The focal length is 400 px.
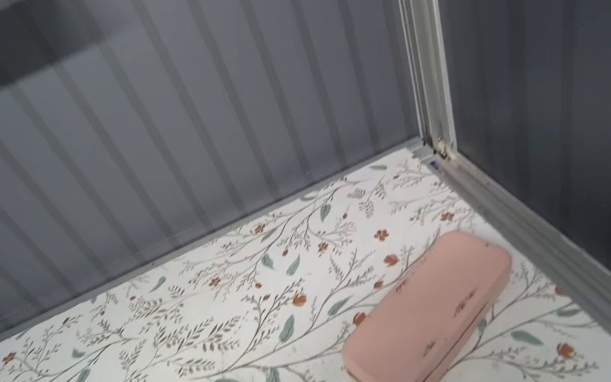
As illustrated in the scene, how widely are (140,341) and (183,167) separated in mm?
216

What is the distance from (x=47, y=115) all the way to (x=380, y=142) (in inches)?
17.32

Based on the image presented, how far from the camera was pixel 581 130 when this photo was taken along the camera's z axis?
0.346 meters

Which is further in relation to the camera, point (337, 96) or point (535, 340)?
point (337, 96)

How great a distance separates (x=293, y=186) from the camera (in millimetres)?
608

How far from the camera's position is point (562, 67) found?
342mm

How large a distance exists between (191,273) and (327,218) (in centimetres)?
19.3

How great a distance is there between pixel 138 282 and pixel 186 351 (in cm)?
16.5

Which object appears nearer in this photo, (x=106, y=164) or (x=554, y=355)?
(x=554, y=355)

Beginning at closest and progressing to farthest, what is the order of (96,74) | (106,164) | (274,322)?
1. (274,322)
2. (96,74)
3. (106,164)

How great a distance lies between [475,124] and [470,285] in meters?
0.251

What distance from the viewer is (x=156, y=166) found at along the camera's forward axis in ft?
1.773

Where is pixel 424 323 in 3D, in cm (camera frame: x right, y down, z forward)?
(9.6, 10.1, 32.1)

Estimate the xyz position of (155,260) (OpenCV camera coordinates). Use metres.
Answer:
(-0.229, 0.100, 0.606)

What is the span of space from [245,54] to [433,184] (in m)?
0.278

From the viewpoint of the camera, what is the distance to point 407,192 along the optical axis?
1.656 ft

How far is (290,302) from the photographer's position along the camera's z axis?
1.420 ft

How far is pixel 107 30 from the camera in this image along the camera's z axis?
45.4 cm

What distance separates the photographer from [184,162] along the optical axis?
1.794 feet

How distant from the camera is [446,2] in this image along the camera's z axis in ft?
1.555

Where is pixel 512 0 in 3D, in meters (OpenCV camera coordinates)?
(0.187, -0.159, 0.369)

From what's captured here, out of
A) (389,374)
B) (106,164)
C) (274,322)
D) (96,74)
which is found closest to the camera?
(389,374)

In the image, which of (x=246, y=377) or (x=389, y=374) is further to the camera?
(x=246, y=377)
